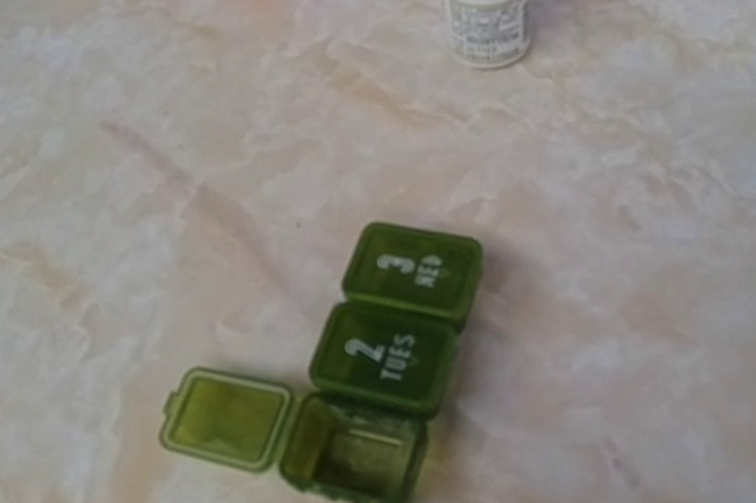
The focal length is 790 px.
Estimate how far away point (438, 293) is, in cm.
23.7
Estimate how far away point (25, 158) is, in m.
0.32
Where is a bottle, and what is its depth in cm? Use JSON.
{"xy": [488, 27], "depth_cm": 28.7}
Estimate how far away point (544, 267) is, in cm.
26.9
